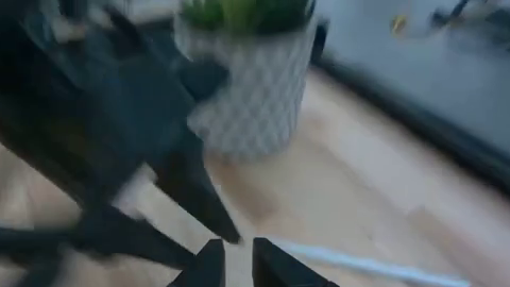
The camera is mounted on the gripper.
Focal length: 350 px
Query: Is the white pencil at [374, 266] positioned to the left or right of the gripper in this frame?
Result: Right
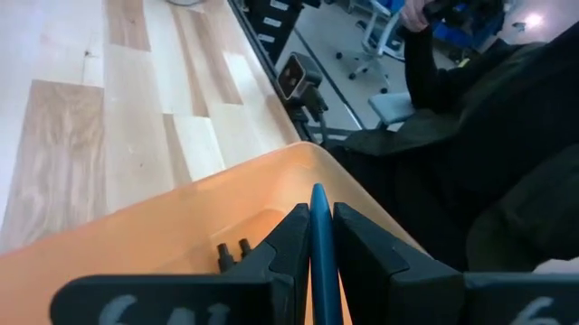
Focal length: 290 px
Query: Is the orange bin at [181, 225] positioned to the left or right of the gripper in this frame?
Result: Left
